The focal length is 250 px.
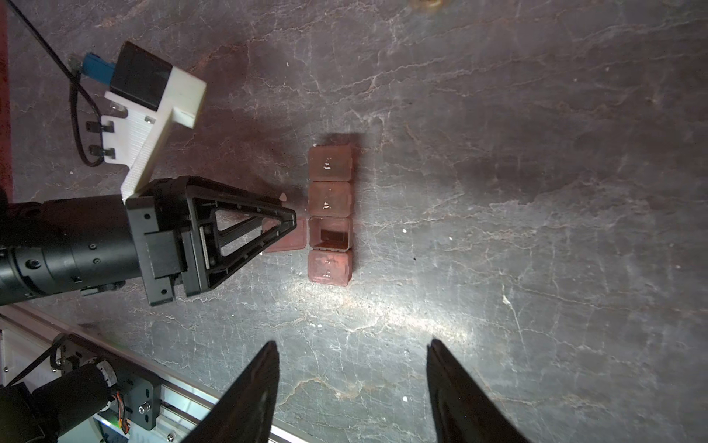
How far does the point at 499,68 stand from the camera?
0.191 m

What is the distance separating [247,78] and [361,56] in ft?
0.402

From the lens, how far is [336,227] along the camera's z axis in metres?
0.221

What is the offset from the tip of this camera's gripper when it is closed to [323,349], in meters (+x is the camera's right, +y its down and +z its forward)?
(-0.026, 0.079, 0.162)

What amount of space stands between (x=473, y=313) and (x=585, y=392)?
93 millimetres

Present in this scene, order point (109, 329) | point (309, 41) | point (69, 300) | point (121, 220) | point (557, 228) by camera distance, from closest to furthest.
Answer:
point (121, 220) → point (557, 228) → point (309, 41) → point (109, 329) → point (69, 300)

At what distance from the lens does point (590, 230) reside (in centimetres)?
18.1

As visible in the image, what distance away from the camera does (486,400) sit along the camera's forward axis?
6.6cm

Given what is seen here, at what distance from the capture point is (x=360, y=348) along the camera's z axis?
24.3 centimetres

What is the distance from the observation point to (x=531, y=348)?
7.83 inches

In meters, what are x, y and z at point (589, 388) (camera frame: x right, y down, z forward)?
(0.182, 0.124, 0.189)

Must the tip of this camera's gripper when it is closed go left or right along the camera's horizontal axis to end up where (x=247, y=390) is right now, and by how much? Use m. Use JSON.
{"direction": "left", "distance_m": 0.028}

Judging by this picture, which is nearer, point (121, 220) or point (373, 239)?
point (121, 220)

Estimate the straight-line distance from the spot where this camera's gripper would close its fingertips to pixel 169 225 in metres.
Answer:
0.136

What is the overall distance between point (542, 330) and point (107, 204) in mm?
326

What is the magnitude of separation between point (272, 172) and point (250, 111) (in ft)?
0.213

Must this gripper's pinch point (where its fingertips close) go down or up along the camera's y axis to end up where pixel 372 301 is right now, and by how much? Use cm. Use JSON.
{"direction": "down", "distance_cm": 2.5}

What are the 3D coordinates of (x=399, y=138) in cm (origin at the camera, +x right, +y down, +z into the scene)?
(4.3, -6.3, 21.7)

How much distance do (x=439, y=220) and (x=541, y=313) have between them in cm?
10.2

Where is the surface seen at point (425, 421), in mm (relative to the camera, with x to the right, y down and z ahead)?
(70, 178, 229)

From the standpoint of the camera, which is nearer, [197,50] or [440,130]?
[440,130]

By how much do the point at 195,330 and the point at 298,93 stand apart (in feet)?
0.952

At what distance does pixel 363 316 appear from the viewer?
24.0 centimetres

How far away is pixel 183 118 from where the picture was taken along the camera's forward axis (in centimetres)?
16.9

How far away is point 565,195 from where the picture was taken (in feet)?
0.605

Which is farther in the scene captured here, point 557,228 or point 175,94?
point 557,228

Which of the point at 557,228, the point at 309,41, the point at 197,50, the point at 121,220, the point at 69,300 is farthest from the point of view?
the point at 69,300
